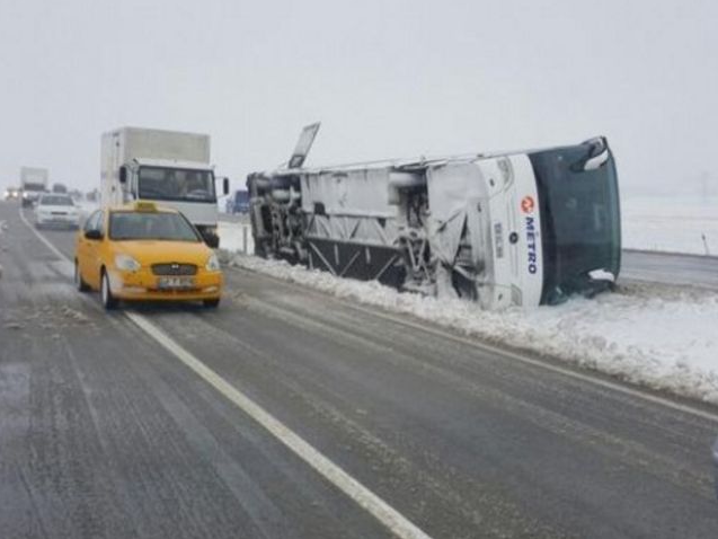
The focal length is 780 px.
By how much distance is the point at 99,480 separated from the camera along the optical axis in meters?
4.75

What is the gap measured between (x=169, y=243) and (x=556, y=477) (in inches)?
349

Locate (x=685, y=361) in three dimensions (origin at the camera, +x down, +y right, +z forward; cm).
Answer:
(97, 347, 841)

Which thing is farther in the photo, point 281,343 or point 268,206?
point 268,206

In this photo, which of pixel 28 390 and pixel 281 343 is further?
pixel 281 343

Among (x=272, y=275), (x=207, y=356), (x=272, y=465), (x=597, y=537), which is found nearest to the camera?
(x=597, y=537)

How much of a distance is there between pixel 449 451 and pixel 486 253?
23.3ft

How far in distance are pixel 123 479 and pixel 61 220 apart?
3430cm

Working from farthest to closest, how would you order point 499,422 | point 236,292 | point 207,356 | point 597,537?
point 236,292
point 207,356
point 499,422
point 597,537

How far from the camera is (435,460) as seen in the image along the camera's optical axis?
5.29m

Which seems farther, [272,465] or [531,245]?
[531,245]

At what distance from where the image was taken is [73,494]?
4.54m

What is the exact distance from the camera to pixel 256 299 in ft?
44.8

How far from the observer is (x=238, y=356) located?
8.53m

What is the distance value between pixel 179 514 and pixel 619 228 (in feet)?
33.6

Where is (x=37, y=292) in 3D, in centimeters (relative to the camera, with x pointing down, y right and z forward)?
(40, -560, 1345)

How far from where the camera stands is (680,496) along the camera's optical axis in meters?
4.76

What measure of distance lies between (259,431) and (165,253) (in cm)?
660

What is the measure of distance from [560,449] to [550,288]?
276 inches

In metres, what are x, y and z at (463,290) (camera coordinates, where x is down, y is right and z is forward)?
(0.35, 1.74, 13.05)

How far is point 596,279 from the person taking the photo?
1274 cm

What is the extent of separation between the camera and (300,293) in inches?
580

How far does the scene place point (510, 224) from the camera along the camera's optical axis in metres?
12.1
